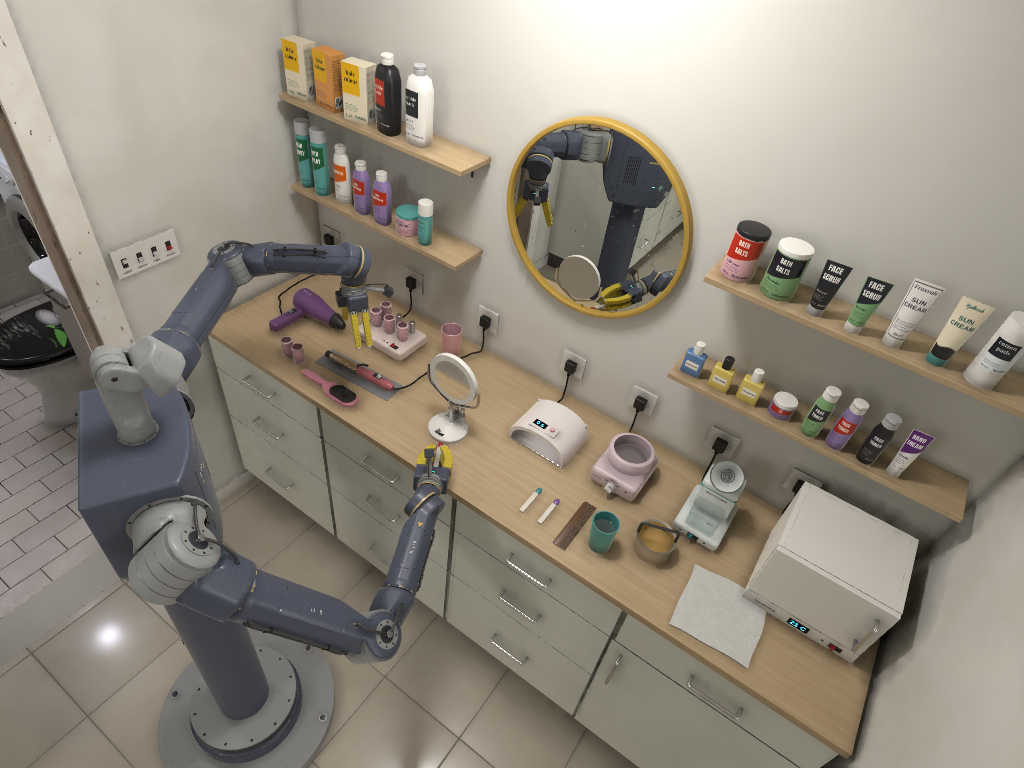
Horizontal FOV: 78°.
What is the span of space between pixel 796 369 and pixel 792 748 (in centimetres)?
90.5

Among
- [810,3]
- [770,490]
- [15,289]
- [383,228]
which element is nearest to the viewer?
[810,3]

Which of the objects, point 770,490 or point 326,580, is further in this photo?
point 326,580

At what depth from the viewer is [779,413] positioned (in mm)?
1545

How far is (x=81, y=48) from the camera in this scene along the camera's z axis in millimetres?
1499

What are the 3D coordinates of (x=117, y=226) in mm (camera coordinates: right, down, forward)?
(-1109, -443, 1767)

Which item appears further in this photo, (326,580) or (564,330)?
(326,580)

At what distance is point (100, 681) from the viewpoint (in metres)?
2.109

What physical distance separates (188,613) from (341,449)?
681 mm

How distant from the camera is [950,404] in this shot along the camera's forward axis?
4.640 feet

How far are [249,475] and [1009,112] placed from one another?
2.736 metres

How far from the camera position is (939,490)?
144.4 centimetres

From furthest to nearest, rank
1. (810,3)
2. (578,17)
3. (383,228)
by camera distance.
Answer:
(383,228)
(578,17)
(810,3)

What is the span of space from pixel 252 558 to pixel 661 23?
2298 mm

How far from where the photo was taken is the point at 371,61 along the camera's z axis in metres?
1.853

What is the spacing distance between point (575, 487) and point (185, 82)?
5.153ft

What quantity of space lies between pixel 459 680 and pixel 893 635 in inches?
54.88

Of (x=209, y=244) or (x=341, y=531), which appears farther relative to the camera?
(x=341, y=531)

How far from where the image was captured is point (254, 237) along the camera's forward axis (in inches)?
85.82

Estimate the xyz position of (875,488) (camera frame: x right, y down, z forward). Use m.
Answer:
(0.943, 0.271, 1.632)

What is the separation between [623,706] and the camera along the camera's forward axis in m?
1.851

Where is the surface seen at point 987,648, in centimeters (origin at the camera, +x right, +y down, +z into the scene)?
(82.7, 46.0, 109.3)

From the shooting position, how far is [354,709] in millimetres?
2133
